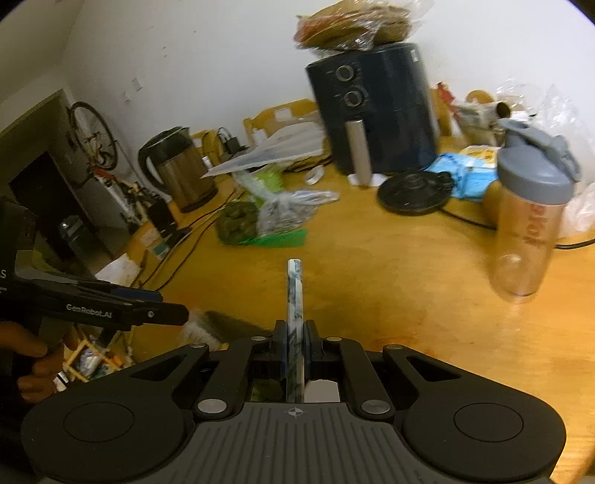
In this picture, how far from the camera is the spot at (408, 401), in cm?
approx. 6.6 centimeters
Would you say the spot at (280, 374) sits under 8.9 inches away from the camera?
yep
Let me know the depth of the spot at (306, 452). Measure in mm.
approx. 47 millimeters
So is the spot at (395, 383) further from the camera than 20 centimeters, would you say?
nope
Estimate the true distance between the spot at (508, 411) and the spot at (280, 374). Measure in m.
approx. 0.077 meters
